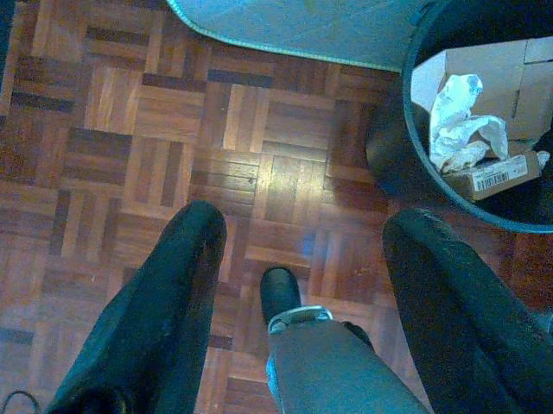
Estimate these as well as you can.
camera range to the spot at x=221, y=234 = 0.097 metres
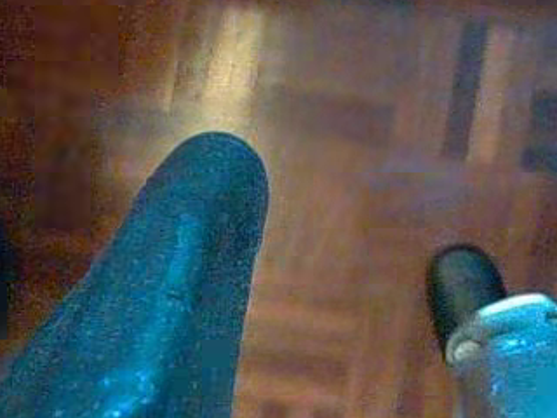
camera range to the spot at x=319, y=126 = 0.662 metres
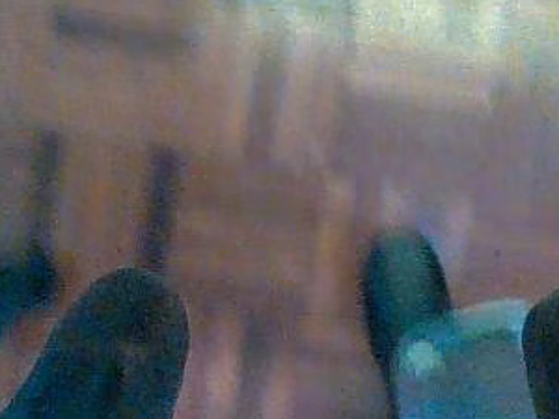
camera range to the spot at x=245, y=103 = 0.671 metres
